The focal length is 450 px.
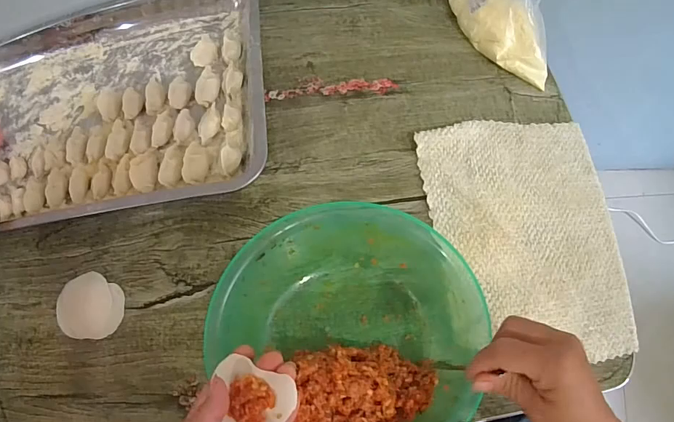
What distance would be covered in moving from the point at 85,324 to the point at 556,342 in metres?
0.448

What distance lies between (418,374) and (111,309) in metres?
0.324

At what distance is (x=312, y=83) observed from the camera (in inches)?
20.97

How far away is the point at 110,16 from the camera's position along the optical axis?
21.65 inches

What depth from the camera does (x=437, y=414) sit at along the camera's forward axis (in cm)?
34.7

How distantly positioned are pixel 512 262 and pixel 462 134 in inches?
6.04

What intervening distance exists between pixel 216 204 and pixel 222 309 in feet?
0.492

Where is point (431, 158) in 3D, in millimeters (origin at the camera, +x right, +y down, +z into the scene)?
(104, -59, 486)

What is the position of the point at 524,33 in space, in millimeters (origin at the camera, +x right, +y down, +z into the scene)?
(248, -239, 522)

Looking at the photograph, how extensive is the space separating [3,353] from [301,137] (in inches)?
17.45

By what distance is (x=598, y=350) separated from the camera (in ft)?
1.341

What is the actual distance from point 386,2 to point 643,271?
1.620m

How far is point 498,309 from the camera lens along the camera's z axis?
42.2 cm

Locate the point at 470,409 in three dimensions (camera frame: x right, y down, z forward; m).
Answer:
(0.111, 0.157, 0.326)

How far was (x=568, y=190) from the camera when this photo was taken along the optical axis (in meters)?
0.477

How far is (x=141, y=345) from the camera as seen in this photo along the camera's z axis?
413mm

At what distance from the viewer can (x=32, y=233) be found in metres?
0.462

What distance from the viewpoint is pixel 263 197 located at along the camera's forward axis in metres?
0.476
